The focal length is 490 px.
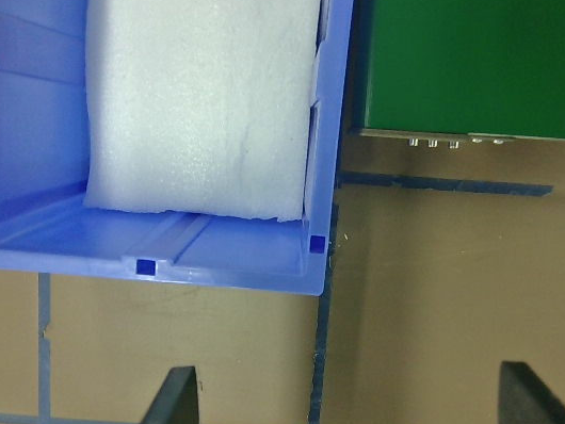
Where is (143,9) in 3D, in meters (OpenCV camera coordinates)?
(-0.101, -0.148, 0.360)

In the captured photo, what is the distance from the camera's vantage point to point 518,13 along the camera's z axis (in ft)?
1.036

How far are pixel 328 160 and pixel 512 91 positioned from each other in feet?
0.480

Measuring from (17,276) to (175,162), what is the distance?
0.179m

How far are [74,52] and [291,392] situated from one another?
0.328 meters

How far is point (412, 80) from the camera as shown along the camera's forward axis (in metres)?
0.325

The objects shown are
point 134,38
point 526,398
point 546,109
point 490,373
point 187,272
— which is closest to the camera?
point 526,398

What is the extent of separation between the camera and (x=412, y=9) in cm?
31.8

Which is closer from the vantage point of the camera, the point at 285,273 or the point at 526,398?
the point at 526,398

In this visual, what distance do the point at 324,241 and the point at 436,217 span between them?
17.0 cm

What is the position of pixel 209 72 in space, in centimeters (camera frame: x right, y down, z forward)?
(-5.4, -10.3, 36.6)

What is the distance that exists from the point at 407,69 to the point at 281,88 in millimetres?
95

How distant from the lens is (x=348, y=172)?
16.06 inches

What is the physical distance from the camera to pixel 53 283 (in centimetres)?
43.2

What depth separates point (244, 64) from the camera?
36.5 cm

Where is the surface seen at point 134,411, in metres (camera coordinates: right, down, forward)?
(-0.131, 0.178, 0.452)

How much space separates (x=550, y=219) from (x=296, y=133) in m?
0.231

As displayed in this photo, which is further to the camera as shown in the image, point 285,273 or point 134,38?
point 134,38

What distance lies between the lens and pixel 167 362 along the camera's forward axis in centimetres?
44.3

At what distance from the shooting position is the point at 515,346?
43.3 centimetres

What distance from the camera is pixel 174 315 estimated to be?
1.427ft

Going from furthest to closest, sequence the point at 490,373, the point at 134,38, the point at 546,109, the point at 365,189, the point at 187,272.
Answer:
the point at 490,373 → the point at 365,189 → the point at 134,38 → the point at 546,109 → the point at 187,272

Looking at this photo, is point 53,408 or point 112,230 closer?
point 112,230
